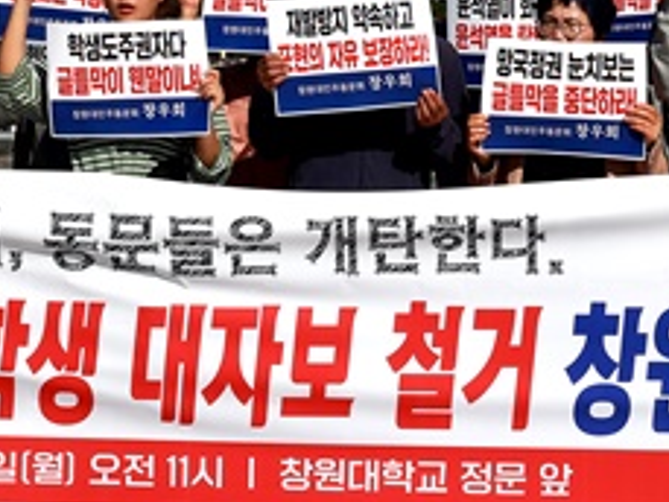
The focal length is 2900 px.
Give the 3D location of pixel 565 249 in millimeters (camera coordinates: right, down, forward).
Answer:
(646, -4, 8120)

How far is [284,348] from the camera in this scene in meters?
8.24

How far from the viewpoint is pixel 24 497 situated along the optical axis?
326 inches

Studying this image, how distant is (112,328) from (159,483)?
1.50 feet

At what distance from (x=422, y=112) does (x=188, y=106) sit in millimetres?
687

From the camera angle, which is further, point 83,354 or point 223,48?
point 223,48

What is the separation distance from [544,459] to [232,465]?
2.90 feet

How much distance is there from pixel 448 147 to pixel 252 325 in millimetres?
888

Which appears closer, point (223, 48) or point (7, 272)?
point (7, 272)

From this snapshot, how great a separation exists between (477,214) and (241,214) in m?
0.67

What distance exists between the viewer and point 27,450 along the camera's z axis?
27.2ft

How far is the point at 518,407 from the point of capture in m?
8.15

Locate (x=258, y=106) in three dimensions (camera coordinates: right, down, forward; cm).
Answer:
(-23, -44, 880)

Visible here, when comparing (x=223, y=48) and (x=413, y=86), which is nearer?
(x=413, y=86)

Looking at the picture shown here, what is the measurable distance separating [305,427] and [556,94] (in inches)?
48.5

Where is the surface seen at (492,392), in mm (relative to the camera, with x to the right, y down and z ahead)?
(442, 397, 8155)

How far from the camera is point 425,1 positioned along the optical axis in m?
8.52

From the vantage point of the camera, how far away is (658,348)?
8.10 m

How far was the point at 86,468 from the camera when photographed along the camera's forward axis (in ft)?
27.2

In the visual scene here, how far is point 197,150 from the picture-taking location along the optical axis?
8.71 meters

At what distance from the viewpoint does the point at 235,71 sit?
10344mm
